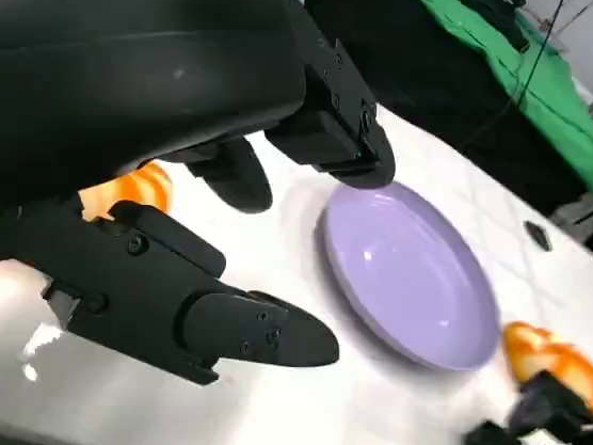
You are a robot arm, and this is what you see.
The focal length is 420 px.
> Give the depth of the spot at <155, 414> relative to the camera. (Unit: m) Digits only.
0.213
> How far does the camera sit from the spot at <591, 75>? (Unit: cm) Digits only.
178.7
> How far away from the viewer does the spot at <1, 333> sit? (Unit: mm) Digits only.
197
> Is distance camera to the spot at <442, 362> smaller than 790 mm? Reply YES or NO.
YES
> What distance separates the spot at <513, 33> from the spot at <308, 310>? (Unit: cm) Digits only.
105.2
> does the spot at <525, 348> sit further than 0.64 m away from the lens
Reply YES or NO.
NO
